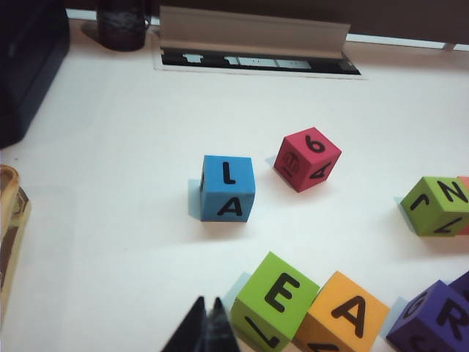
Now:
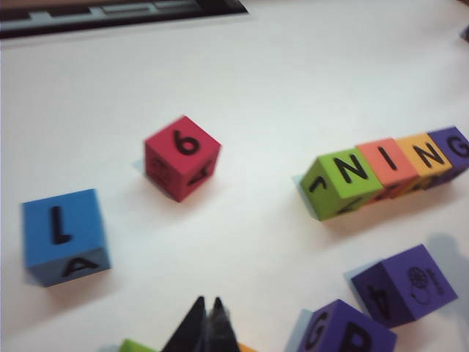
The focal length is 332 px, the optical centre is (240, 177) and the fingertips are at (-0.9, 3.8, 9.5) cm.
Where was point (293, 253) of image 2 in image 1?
[392, 253]
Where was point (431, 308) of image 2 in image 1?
out of view
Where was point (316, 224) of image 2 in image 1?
[415, 237]
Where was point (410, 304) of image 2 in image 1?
out of view
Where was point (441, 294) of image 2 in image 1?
out of view
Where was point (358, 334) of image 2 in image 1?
[456, 309]
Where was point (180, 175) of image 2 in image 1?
[309, 164]
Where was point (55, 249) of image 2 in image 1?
[225, 186]
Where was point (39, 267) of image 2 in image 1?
[212, 196]
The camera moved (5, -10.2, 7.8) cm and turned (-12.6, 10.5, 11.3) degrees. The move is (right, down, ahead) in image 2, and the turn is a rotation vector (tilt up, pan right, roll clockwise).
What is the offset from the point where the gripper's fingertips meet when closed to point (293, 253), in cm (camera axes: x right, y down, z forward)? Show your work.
Same point in image 1: (392, 253)
Lens distortion: small
With the camera's turn undone = (392, 253) rotated by (12.6, -10.5, -11.3) degrees = (326, 154)
Parallax in y = 154 - 253 = -99 px
Pixels from centre = 154 - 177 = -23 px
Depth = (focal length * move down - pixels from centre * move ahead) / parallax = (332 * (-10.2) - (-23) * 7.8) / (-99) = (-3386.4 - (-179.4)) / (-99) = -3207 / (-99) = 32.4 cm
Right of the camera = (x - centre x) * depth / focal length = (293 - 240) * 32.4 / 332 = 5.2 cm
Down from the camera = (y - centre y) * depth / focal length = (253 - 177) * 32.4 / 332 = 7.4 cm
From the fingertips = (right, down, depth) - fingertips = (5.2, 7.4, 32.4) - (-0.9, 3.8, 9.5) = (6.1, 3.6, 22.9) cm
Would the fingertips close on that exact spot? no
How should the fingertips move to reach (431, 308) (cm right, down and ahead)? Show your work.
Same point in image 1: out of view, so can't triangulate
Estimated depth: about 26.5 cm
Right of the camera = (x - centre x) * depth / focal length = (431 - 240) * 26.5 / 332 = 15.2 cm
Down from the camera = (y - centre y) * depth / focal length = (308 - 177) * 26.5 / 332 = 10.5 cm
From the fingertips = (right, down, depth) - fingertips = (15.2, 10.5, 26.5) - (-0.9, 3.8, 9.5) = (16.1, 6.7, 17.0) cm
Would the fingertips close on that exact spot? no
